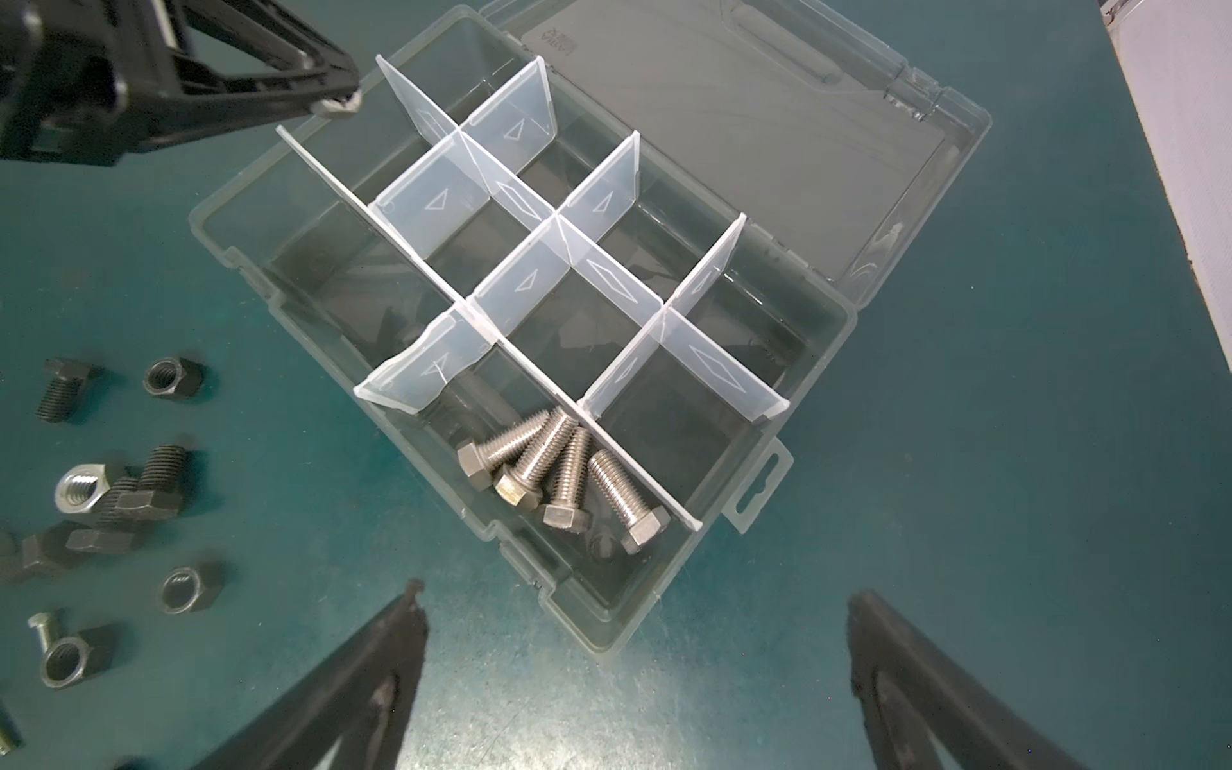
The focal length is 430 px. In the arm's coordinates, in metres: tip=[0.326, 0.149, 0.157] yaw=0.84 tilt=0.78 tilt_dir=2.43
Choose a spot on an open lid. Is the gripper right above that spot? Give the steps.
Open lid: pixel (767, 133)
Where the gripper would land: (631, 563)
Error right in the image ~ 0.097 m
Error up in the image ~ 0.267 m
Image right, in the arm's axes = (cos(yaw), sin(yaw)) = (cos(0.84), sin(0.84)) = (0.667, 0.745)
Image up, in the arm's axes = (-sin(yaw), cos(yaw)) = (-0.745, 0.667)
Move = error right * image right + error up * image up = 0.097 * (0.667, 0.745) + 0.267 * (-0.745, 0.667) = (-0.134, 0.250) m
New position = tip + move = (0.326, 0.149) + (-0.134, 0.250) = (0.192, 0.399) m
Distance to move = sqrt((-0.134)**2 + 0.250**2) = 0.284 m
Lined up (within 0.02 m)? 0.284 >= 0.02, so no
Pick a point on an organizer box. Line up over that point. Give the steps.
Organizer box: pixel (230, 257)
Where the gripper would land: (631, 563)
Error right in the image ~ -0.208 m
Error up in the image ~ 0.141 m
Image right, in the arm's axes = (cos(yaw), sin(yaw)) = (cos(0.84), sin(0.84)) = (0.667, 0.745)
Image up, in the arm's axes = (-sin(yaw), cos(yaw)) = (-0.745, 0.667)
Move = error right * image right + error up * image up = -0.208 * (0.667, 0.745) + 0.141 * (-0.745, 0.667) = (-0.244, -0.061) m
New position = tip + move = (0.326, 0.149) + (-0.244, -0.061) = (0.082, 0.088) m
Distance to move = sqrt((-0.244)**2 + (-0.061)**2) = 0.252 m
Already lined up (within 0.02 m)? 0.252 >= 0.02, so no
